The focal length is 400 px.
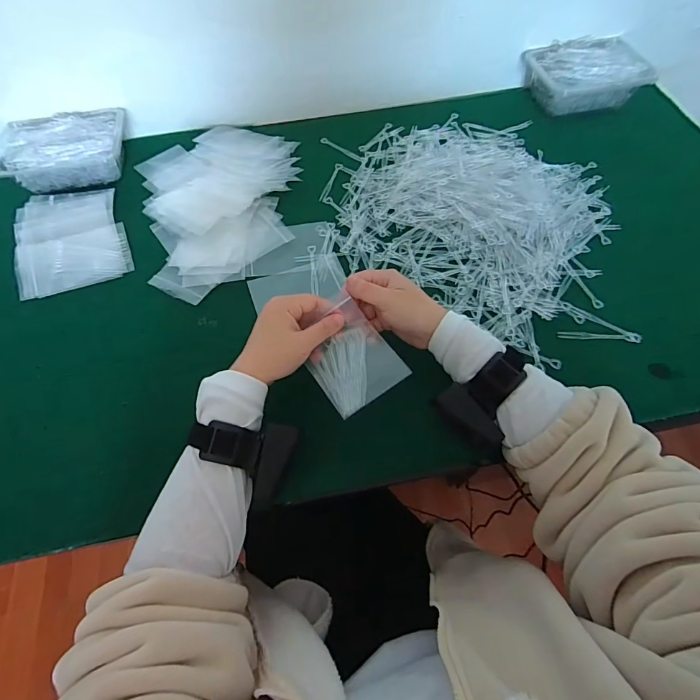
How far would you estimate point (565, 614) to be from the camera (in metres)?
0.278

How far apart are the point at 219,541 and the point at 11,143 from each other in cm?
64.1

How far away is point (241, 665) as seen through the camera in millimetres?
289

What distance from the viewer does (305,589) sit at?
1.584ft

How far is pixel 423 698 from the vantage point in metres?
0.269

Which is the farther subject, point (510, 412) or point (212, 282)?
point (212, 282)

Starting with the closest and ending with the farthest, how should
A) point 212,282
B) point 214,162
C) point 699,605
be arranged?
point 699,605, point 212,282, point 214,162

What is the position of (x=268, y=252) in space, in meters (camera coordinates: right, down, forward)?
(-0.108, -0.129, 0.537)

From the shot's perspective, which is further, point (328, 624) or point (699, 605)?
point (328, 624)

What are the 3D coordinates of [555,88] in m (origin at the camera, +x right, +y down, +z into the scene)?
(0.316, -0.401, 0.621)

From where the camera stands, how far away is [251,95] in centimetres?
85.8

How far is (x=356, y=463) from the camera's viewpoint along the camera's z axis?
0.429 meters

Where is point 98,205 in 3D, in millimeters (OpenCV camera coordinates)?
(-359, -206, 578)

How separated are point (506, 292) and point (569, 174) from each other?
0.238 m

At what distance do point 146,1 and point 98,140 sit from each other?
37.9 cm

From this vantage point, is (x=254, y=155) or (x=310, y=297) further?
(x=254, y=155)

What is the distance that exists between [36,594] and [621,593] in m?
1.300

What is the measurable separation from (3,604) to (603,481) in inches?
52.69

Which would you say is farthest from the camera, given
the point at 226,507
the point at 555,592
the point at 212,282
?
the point at 212,282

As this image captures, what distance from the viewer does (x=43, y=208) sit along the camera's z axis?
0.578m

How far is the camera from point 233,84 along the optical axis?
847mm

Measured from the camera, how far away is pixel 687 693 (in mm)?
196

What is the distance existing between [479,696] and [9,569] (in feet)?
4.104
